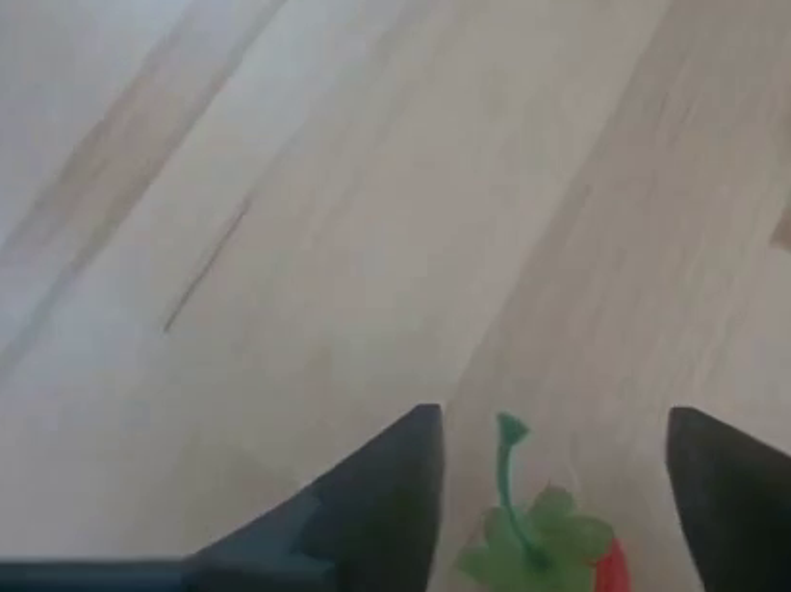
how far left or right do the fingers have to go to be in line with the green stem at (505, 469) Close to 0.7 centimetres to the left.
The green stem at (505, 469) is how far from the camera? Close to 12.6 centimetres.
